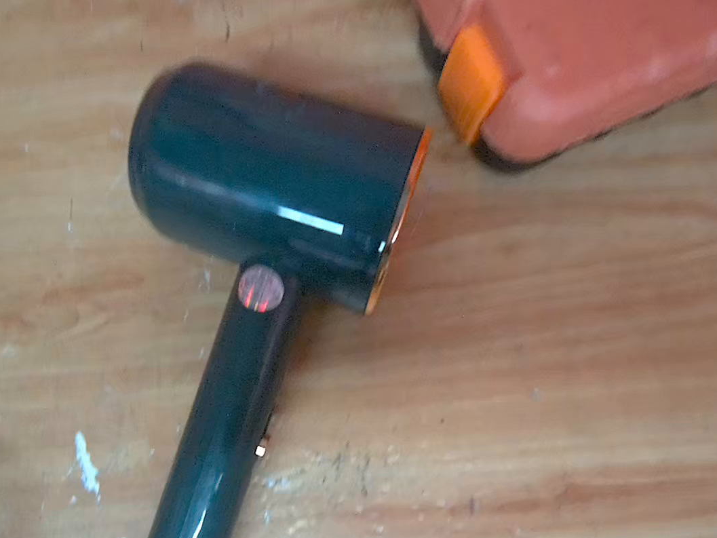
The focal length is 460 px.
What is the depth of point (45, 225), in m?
0.244
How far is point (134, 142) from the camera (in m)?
0.180
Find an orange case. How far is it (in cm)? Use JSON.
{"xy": [583, 29], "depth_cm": 18.5}
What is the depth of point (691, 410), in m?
0.214
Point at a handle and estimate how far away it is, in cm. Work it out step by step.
Pixel: (203, 496)
Edges: (173, 466), (245, 489)
Size in the image = √((245 - 173)² + (489 - 466)²) = 76 px
Actual size ≈ 3.0 cm
Distance from the camera = focal length × actual size / size in the image = 460 × 3.0 / 76 = 18.2 cm
